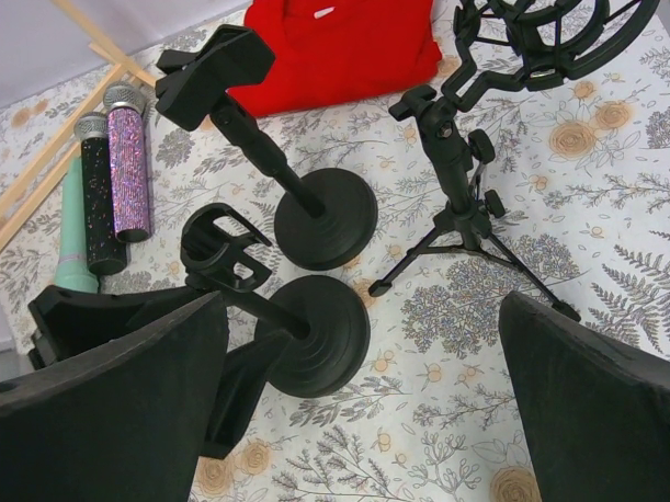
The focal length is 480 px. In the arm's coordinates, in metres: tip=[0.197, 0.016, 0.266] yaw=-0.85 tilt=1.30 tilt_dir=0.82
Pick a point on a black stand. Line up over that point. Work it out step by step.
Black stand: at (327, 210)
Going straight down, the gripper lands at: (475, 390)
Gap right in the image ≈ -0.125 m
Gap up in the image ≈ 0.173 m
Image right, in the arm's axes = (cos(yaw), sin(yaw)) = (cos(-0.85), sin(-0.85)) = (0.660, -0.751)
Image up, in the arm's axes = (-sin(yaw), cos(yaw)) = (0.751, 0.660)
Move = gap right × image right + gap up × image up = -0.125 × (0.660, -0.751) + 0.173 × (0.751, 0.660) = (0.047, 0.208) m
Target = tip + move = (0.197, 0.016) + (0.047, 0.208) = (0.244, 0.224) m
Length of the move = √(0.047² + 0.208²) = 0.213 m
Lined up before the move (within 0.02 m)? 0.213 ≥ 0.02, so no
